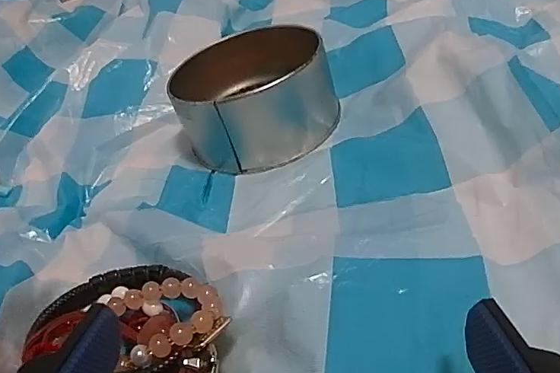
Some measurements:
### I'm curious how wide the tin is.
about 92 mm

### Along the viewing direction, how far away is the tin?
about 249 mm

